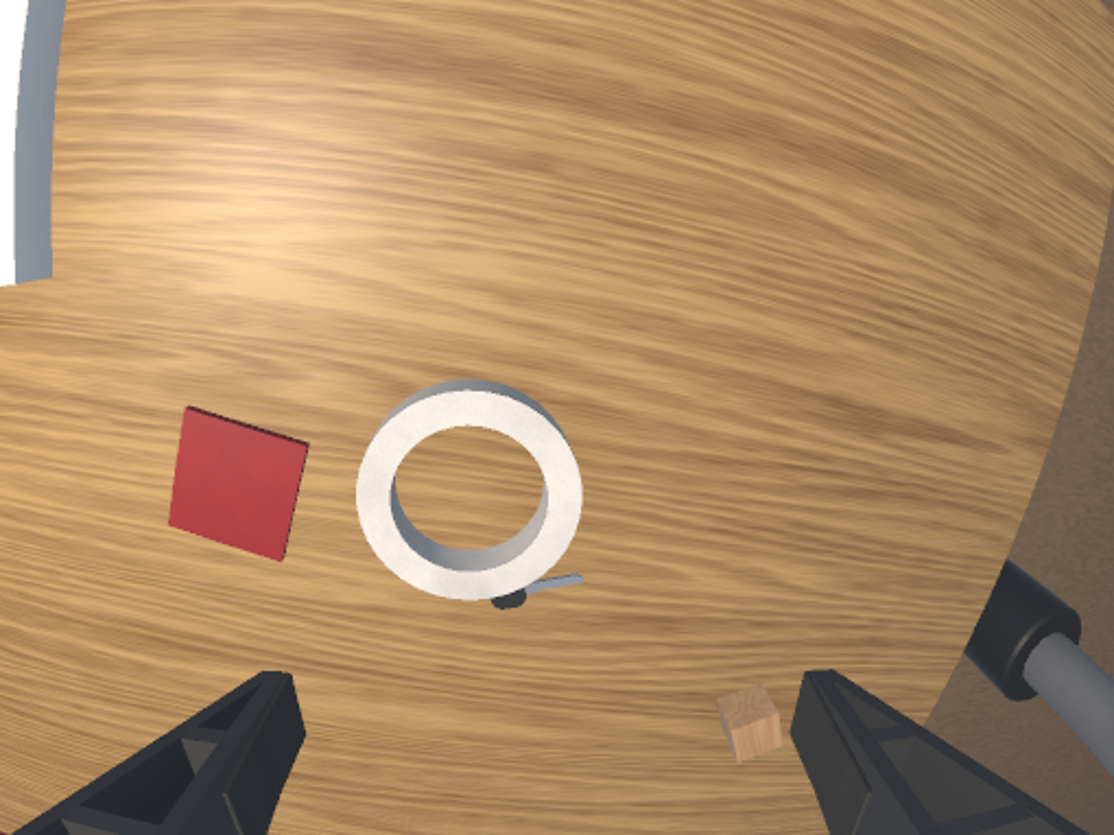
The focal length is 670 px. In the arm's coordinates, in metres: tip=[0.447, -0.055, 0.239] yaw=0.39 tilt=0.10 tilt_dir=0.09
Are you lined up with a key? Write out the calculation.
Key: at (542, 584)
Going straight down, the gripper lands at: (499, 372)
Offset right in the picture ≈ 0.021 m
Offset up in the picture ≈ -0.117 m
Picture right, in the arm's axes = (cos(yaw), sin(yaw)) = (cos(0.39), sin(0.39)) = (0.925, 0.380)
Picture up, in the arm's axes = (-sin(yaw), cos(yaw)) = (-0.380, 0.925)
Move = offset right · picture right + offset up · picture up = 0.021 · (0.925, 0.380) + (-0.117) · (-0.380, 0.925) = (0.064, -0.100) m
Target = tip + move = (0.447, -0.055) + (0.064, -0.100) = (0.511, -0.155) m
Distance to move = √(0.064² + (-0.100)²) = 0.119 m
Lined up (within 0.02 m)? 0.119 ≥ 0.02, so no
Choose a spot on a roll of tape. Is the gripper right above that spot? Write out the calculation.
Roll of tape: at (461, 562)
Going straight down, the gripper lands at: (499, 372)
Offset right in the picture ≈ -0.021 m
Offset up in the picture ≈ -0.094 m
Picture right, in the arm's axes = (cos(yaw), sin(yaw)) = (cos(0.39), sin(0.39)) = (0.925, 0.380)
Picture up, in the arm's axes = (-sin(yaw), cos(yaw)) = (-0.380, 0.925)
Move = offset right · picture right + offset up · picture up = -0.021 · (0.925, 0.380) + (-0.094) · (-0.380, 0.925) = (0.016, -0.095) m
Target = tip + move = (0.447, -0.055) + (0.016, -0.095) = (0.463, -0.150) m
Distance to move = √(0.016² + (-0.095)²) = 0.096 m
Lined up (within 0.02 m)? 0.096 ≥ 0.02, so no
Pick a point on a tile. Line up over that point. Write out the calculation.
Tile: at (236, 484)
Going straight down, the gripper lands at: (499, 372)
Offset right in the picture ≈ -0.138 m
Offset up in the picture ≈ -0.051 m
Picture right, in the arm's axes = (cos(yaw), sin(yaw)) = (cos(0.39), sin(0.39)) = (0.925, 0.380)
Picture up, in the arm's axes = (-sin(yaw), cos(yaw)) = (-0.380, 0.925)
Move = offset right · picture right + offset up · picture up = -0.138 · (0.925, 0.380) + (-0.051) · (-0.380, 0.925) = (-0.108, -0.100) m
Target = tip + move = (0.447, -0.055) + (-0.108, -0.100) = (0.339, -0.155) m
Distance to move = √((-0.108)² + (-0.100)²) = 0.147 m
Lined up to begin with (within 0.02 m)? 0.147 ≥ 0.02, so no
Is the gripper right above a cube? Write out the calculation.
Cube: at (750, 722)
Going straight down, the gripper lands at: (499, 372)
Offset right in the picture ≈ 0.146 m
Offset up in the picture ≈ -0.209 m
Picture right, in the arm's axes = (cos(yaw), sin(yaw)) = (cos(0.39), sin(0.39)) = (0.925, 0.380)
Picture up, in the arm's axes = (-sin(yaw), cos(yaw)) = (-0.380, 0.925)
Move = offset right · picture right + offset up · picture up = 0.146 · (0.925, 0.380) + (-0.209) · (-0.380, 0.925) = (0.214, -0.138) m
Target = tip + move = (0.447, -0.055) + (0.214, -0.138) = (0.661, -0.193) m
Distance to move = √(0.214² + (-0.138)²) = 0.255 m
Lined up (within 0.02 m)? 0.255 ≥ 0.02, so no
